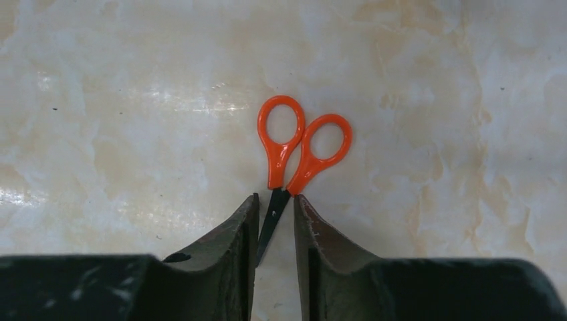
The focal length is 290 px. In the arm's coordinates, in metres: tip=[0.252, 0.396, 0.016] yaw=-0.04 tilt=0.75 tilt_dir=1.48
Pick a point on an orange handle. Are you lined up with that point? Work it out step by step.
Orange handle: at (278, 150)
Spot straight below the gripper: (275, 201)
Offset right in the picture ≈ 0.001 m
Offset up in the picture ≈ 0.026 m
Picture right, in the arm's axes = (cos(yaw), sin(yaw)) = (cos(-0.04), sin(-0.04)) = (0.999, -0.040)
Picture up, in the arm's axes = (-sin(yaw), cos(yaw)) = (0.040, 0.999)
Move = offset right × picture right + offset up × picture up = 0.001 × (0.999, -0.040) + 0.026 × (0.040, 0.999) = (0.002, 0.026) m
Target = tip + move = (0.252, 0.396) + (0.002, 0.026) = (0.254, 0.422) m
Length of the move = √(0.002² + 0.026²) = 0.026 m
Lined up (within 0.02 m)? 0.026 ≥ 0.02, so no
